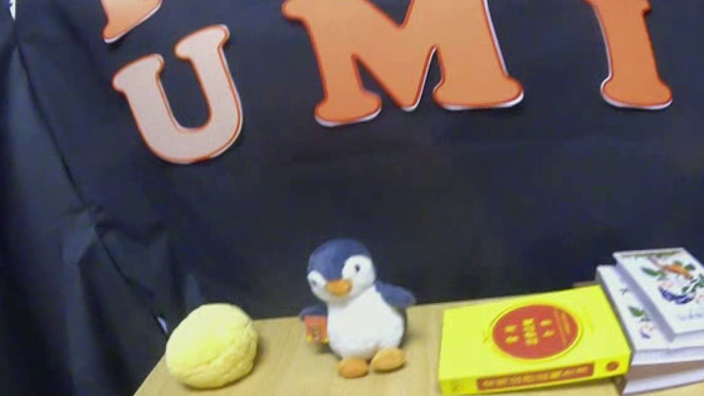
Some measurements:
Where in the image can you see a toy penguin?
<358, 311>

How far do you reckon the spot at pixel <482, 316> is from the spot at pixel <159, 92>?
31.3in.

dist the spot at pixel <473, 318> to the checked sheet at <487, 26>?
No checked sheet in this image.

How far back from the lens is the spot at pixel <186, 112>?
31.5in.

